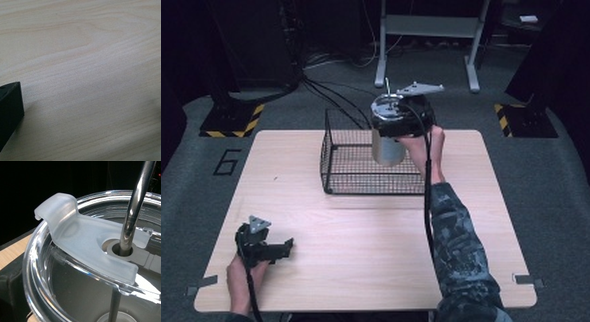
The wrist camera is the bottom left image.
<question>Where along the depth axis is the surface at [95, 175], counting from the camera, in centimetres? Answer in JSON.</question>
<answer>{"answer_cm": 151.4}</answer>
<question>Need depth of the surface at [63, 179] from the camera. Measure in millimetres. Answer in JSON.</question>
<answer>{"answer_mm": 1472}</answer>
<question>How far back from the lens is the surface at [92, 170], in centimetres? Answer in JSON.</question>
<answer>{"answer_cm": 147.2}</answer>
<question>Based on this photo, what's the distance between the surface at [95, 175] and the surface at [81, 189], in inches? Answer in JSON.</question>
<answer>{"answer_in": 8.6}</answer>
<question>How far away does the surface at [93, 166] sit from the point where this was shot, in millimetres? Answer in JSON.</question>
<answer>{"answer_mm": 1455}</answer>
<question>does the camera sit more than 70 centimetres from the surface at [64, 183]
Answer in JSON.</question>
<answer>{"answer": true}</answer>
